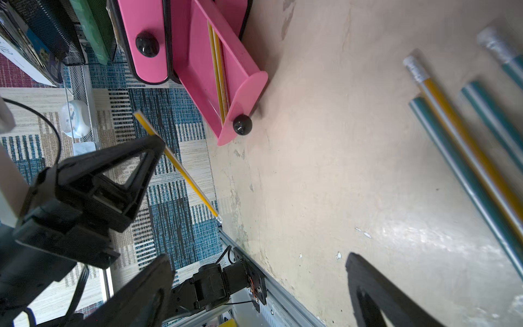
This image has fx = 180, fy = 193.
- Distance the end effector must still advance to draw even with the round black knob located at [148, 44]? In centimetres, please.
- 24.9 cm
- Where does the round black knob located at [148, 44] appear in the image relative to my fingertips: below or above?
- above
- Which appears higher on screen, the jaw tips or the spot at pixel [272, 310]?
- the jaw tips
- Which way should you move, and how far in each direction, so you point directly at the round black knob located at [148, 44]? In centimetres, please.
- 16.5 cm to the left, 11.1 cm up
